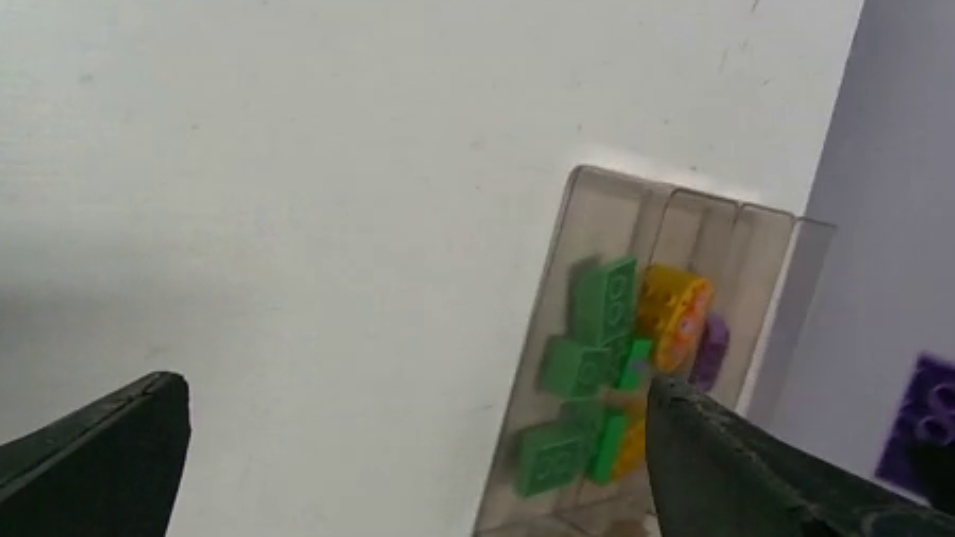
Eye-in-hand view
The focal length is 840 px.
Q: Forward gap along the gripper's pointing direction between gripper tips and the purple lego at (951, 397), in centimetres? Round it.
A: 11 centimetres
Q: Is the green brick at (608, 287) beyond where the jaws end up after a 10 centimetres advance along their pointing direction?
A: yep
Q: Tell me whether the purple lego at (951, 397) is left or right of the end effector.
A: right
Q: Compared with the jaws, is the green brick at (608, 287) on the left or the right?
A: right
